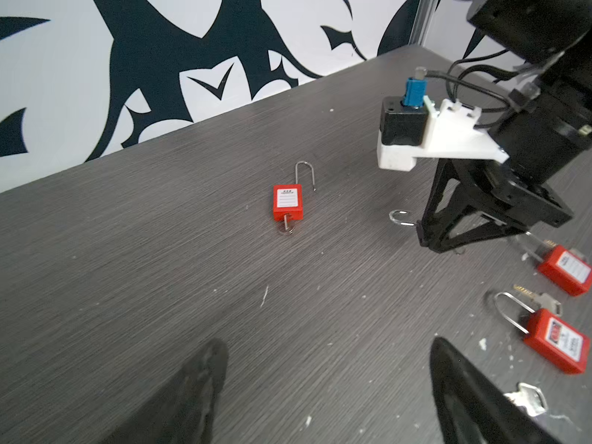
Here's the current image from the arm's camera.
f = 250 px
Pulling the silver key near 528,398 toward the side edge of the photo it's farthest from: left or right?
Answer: Left
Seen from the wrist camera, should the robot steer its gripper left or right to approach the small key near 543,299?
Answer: Right
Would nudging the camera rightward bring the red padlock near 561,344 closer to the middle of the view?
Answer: Yes
